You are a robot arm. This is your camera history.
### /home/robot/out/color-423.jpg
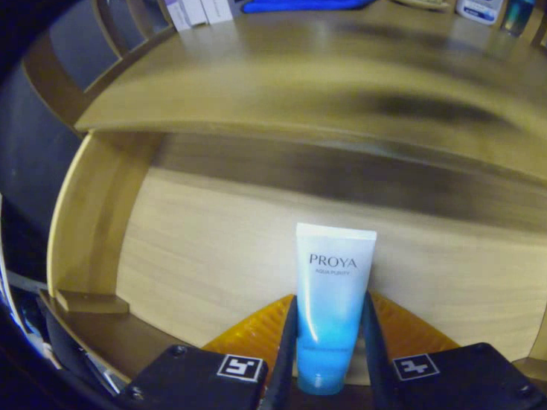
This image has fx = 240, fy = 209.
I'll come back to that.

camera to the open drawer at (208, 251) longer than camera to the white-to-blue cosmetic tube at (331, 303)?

yes

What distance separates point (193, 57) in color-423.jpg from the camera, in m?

approx. 0.16 metres

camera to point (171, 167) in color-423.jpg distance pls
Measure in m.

approx. 0.26 metres

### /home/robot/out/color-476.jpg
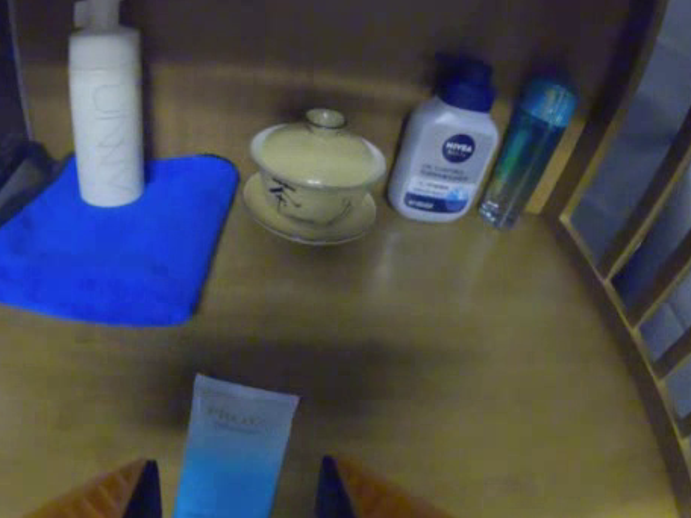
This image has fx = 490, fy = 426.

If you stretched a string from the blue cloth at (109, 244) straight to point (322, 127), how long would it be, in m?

approx. 0.14 metres

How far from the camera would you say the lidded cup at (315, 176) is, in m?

approx. 0.27 metres

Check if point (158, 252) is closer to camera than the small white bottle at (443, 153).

yes

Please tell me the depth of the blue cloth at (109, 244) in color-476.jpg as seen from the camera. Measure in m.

approx. 0.25 metres

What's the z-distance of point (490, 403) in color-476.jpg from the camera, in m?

approx. 0.24 metres

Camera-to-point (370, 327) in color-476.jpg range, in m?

approx. 0.27 metres

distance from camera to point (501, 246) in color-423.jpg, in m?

approx. 0.14 metres

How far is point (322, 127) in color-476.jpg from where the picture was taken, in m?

approx. 0.28 metres

